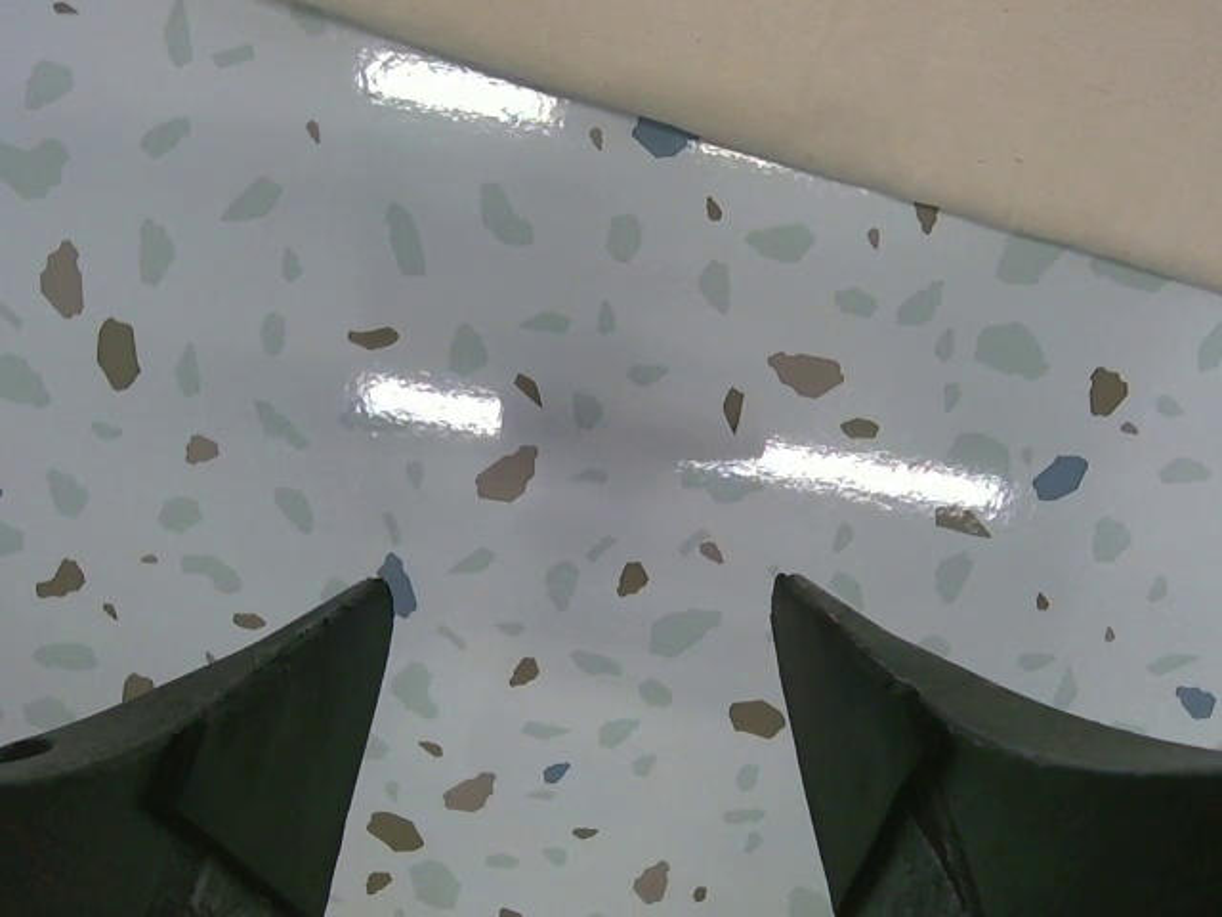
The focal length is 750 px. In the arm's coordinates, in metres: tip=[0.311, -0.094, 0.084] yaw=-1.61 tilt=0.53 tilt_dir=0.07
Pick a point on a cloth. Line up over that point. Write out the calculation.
Cloth: pixel (1045, 119)
Where the gripper would land: (606, 472)
Gap right in the picture ~ 0.106 m
Gap up in the picture ~ 0.094 m
Picture right, in the arm's axes = (cos(yaw), sin(yaw)) = (cos(-1.61), sin(-1.61)) = (-0.039, -0.999)
Picture up, in the arm's axes = (-sin(yaw), cos(yaw)) = (0.999, -0.039)
Move = gap right * picture right + gap up * picture up = 0.106 * (-0.039, -0.999) + 0.094 * (0.999, -0.039) = (0.090, -0.110) m
Target = tip + move = (0.311, -0.094) + (0.090, -0.110) = (0.401, -0.204) m
Length of the move = sqrt(0.090**2 + (-0.110)**2) = 0.142 m
Lined up already (within 0.02 m)? 0.142 >= 0.02, so no
